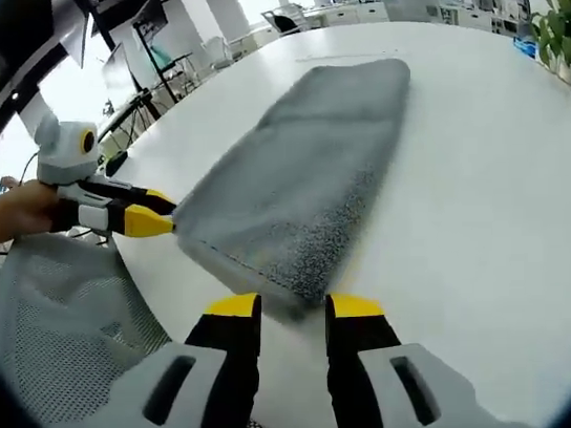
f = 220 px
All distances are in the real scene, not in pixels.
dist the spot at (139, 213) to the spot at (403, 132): 262 mm.
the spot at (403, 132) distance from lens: 194 mm.
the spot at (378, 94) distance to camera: 211 mm.
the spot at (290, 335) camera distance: 127 mm.
